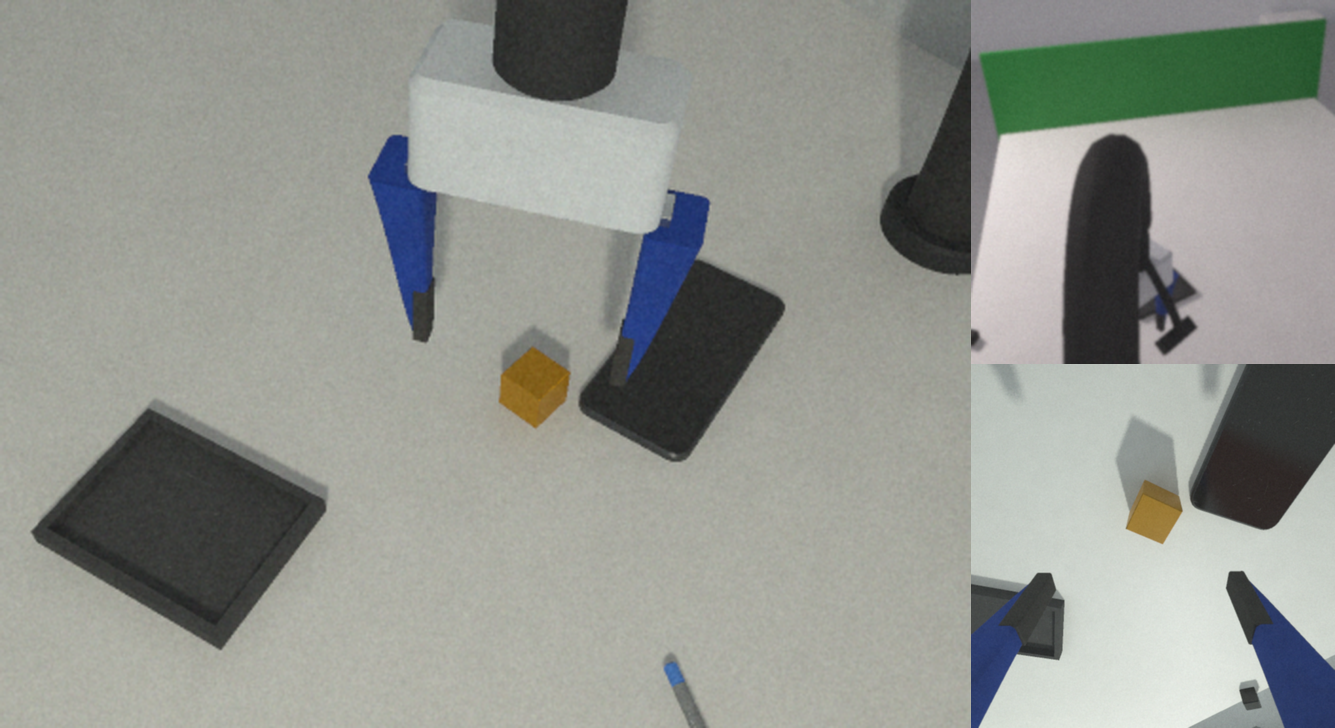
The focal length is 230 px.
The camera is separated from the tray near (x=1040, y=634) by 0.276 m.
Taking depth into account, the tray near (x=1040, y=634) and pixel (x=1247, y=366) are 0.319 m apart.
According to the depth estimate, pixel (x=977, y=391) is 0.146 m from the camera.
